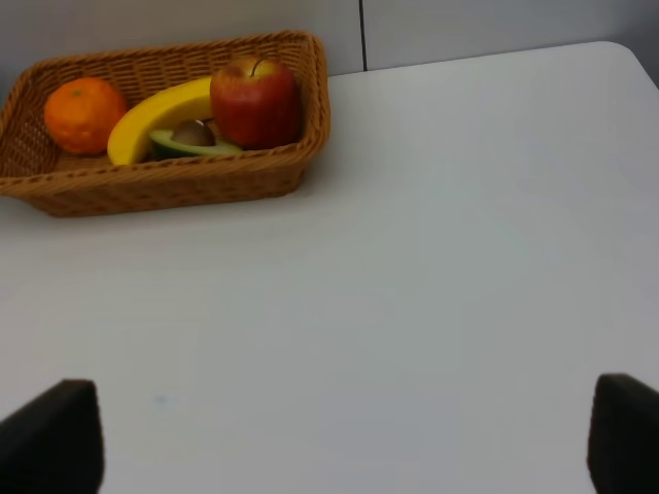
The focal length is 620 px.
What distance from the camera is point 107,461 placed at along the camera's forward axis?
400 mm

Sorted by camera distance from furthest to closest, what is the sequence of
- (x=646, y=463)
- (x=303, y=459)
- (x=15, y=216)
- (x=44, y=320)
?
(x=15, y=216)
(x=44, y=320)
(x=303, y=459)
(x=646, y=463)

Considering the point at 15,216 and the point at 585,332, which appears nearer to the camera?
the point at 585,332

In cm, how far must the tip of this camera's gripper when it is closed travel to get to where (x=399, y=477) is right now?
27.6

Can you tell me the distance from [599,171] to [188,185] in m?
0.34

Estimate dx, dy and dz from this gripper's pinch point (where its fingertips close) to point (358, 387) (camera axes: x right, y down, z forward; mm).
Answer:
(16, 60, 295)

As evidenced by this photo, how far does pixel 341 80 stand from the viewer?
66.0 centimetres

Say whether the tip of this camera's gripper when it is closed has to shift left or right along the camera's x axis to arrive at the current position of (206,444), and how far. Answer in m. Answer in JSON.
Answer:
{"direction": "left", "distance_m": 0.083}

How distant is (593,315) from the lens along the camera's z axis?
433mm

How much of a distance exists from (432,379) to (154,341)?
20.3cm

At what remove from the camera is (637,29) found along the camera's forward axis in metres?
0.65

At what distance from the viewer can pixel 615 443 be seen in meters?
0.11

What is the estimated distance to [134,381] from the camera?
43.7 centimetres

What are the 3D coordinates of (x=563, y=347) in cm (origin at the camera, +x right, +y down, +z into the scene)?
(15.8, 6.4, 41.9)

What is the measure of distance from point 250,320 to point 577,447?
0.764 ft

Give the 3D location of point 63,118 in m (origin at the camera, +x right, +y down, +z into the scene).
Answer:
(-0.235, -0.118, 0.556)

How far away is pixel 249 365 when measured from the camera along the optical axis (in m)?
0.43

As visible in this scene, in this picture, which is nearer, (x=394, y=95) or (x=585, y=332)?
(x=585, y=332)

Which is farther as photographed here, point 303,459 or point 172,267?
point 172,267

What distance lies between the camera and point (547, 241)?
1.582 ft

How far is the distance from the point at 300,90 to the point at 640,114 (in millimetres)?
312

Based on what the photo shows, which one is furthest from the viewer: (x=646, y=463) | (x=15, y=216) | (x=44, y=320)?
(x=15, y=216)

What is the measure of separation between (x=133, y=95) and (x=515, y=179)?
1.248 feet

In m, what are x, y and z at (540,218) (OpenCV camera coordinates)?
(0.169, -0.026, 0.498)

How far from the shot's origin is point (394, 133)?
591 millimetres

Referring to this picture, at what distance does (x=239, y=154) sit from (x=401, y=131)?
0.589 feet

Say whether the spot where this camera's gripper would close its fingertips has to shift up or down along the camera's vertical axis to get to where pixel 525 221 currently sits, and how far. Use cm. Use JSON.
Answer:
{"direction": "up", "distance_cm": 5.4}
